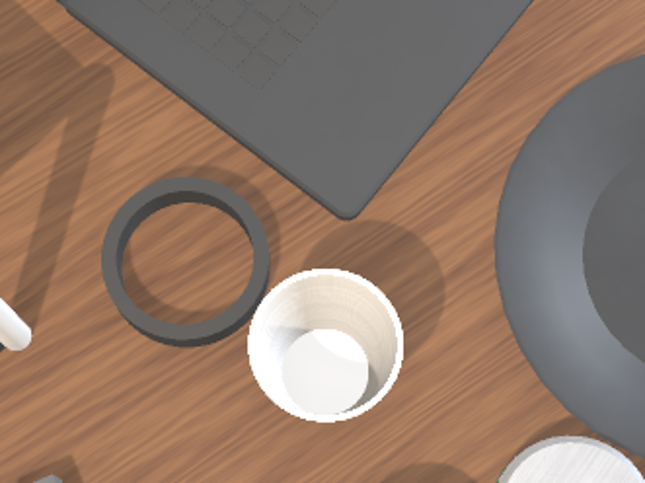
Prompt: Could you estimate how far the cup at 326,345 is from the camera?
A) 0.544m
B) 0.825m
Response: B)

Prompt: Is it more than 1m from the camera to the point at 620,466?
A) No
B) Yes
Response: A)

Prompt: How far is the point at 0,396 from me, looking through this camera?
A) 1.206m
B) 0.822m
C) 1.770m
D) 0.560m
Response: B)

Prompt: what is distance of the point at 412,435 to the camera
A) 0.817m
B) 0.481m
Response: A)

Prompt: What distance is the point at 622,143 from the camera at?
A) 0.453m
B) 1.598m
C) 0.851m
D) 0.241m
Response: C)

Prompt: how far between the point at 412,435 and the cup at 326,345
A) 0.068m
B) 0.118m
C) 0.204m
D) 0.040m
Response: A)

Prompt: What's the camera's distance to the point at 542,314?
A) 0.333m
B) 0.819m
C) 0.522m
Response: B)

